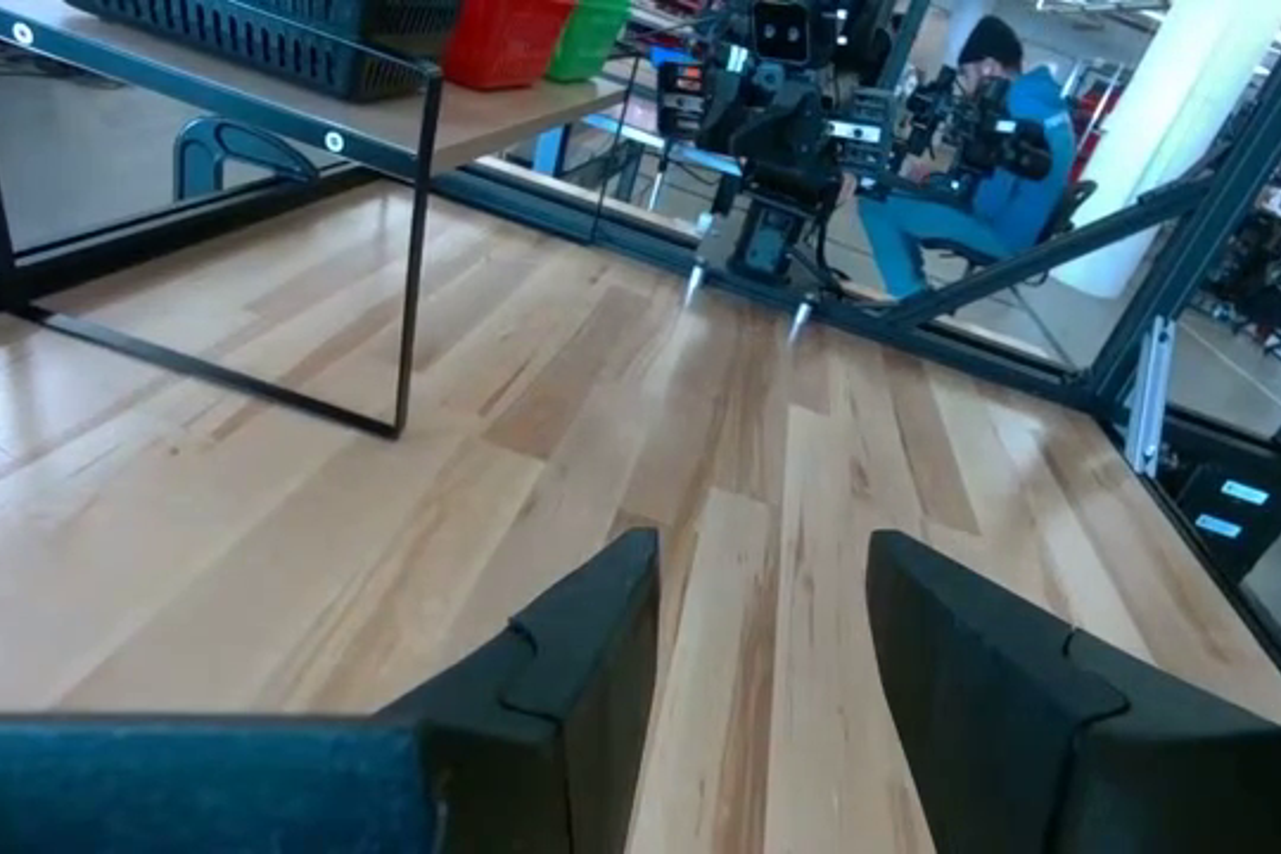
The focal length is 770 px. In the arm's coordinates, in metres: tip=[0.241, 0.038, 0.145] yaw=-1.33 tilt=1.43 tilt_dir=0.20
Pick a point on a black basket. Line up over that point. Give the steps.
Black basket: pixel (347, 79)
Going straight down, the gripper lands: below the image
Offset right in the image: about -0.168 m
Offset up in the image: about 0.263 m
Image right, in the arm's axes = (cos(yaw), sin(yaw)) = (cos(-1.33), sin(-1.33)) = (0.238, -0.971)
Image up, in the arm's axes = (-sin(yaw), cos(yaw)) = (0.971, 0.238)
Move = offset right * image right + offset up * image up = -0.168 * (0.238, -0.971) + 0.263 * (0.971, 0.238) = (0.215, 0.226) m
New position = tip + move = (0.241, 0.038) + (0.215, 0.226) = (0.456, 0.264) m
Distance to move = sqrt(0.215^2 + 0.226^2) = 0.312 m
Lined up already (within 0.02 m)? 0.312 >= 0.02, so no
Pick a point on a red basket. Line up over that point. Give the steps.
Red basket: pixel (504, 39)
Going straight down, the gripper lands: below the image
Offset right in the image: about -0.141 m
Offset up in the image: about 0.408 m
Image right, in the arm's axes = (cos(yaw), sin(yaw)) = (cos(-1.33), sin(-1.33)) = (0.238, -0.971)
Image up, in the arm's axes = (-sin(yaw), cos(yaw)) = (0.971, 0.238)
Move = offset right * image right + offset up * image up = -0.141 * (0.238, -0.971) + 0.408 * (0.971, 0.238) = (0.363, 0.234) m
New position = tip + move = (0.241, 0.038) + (0.363, 0.234) = (0.604, 0.272) m
Distance to move = sqrt(0.363^2 + 0.234^2) = 0.432 m
Lined up already (within 0.02 m)? 0.432 >= 0.02, so no
